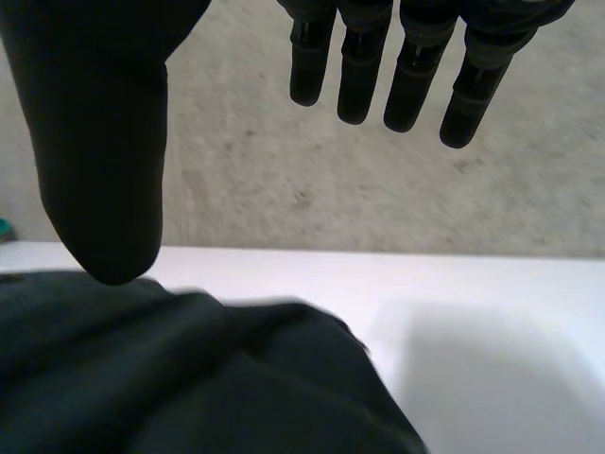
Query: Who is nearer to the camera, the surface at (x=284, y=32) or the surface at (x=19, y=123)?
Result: In the depth comparison of the surface at (x=284, y=32) and the surface at (x=19, y=123), the closer one is the surface at (x=284, y=32).
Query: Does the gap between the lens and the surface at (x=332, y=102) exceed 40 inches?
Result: No.
